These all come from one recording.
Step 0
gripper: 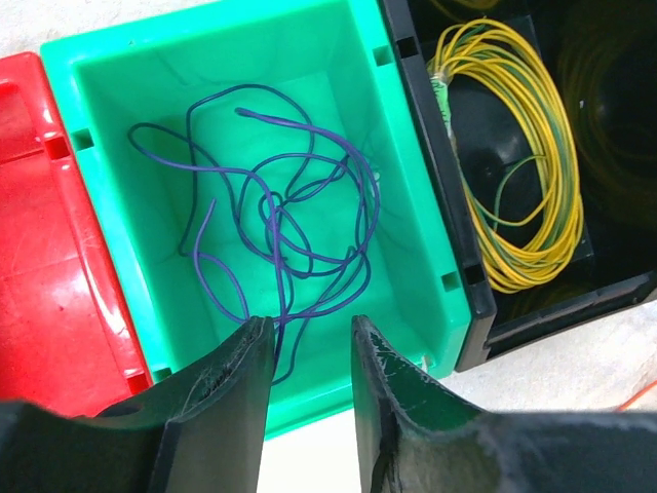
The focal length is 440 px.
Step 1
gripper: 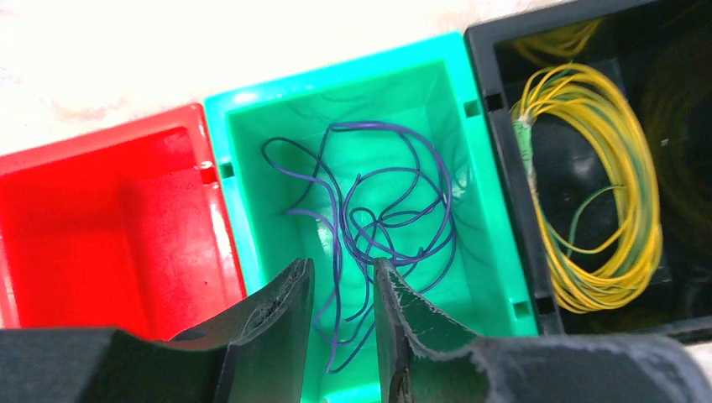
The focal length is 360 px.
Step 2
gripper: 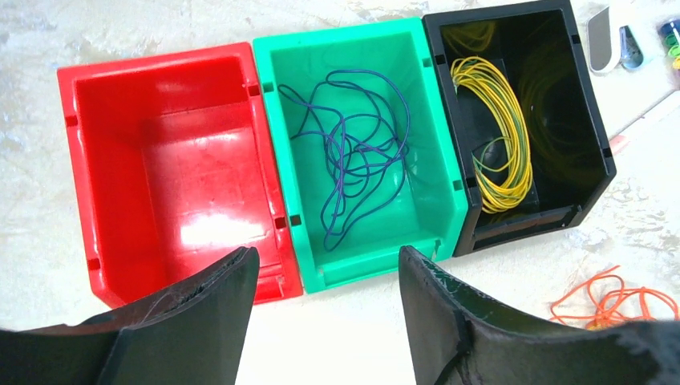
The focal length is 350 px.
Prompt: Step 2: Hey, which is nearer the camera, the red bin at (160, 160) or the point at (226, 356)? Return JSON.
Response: {"answer": "point at (226, 356)"}

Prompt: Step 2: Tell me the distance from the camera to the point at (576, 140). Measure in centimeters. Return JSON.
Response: {"answer_cm": 27}

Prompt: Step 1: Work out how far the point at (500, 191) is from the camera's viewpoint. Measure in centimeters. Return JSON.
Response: {"answer_cm": 15}

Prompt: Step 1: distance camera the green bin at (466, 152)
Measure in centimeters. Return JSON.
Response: {"answer_cm": 16}

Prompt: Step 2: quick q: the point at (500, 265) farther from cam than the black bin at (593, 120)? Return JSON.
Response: {"answer": true}

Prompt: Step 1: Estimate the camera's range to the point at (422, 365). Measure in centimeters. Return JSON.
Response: {"answer_cm": 4}

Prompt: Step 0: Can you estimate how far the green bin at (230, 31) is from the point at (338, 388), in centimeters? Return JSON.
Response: {"answer_cm": 15}

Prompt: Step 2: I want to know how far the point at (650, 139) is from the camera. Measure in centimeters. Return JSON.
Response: {"answer_cm": 35}

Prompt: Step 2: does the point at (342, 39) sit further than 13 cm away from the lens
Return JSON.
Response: {"answer": true}

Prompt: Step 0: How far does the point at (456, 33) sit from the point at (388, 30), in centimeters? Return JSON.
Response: {"answer_cm": 7}

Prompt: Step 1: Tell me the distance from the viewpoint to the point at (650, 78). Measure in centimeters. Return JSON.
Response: {"answer_cm": 20}

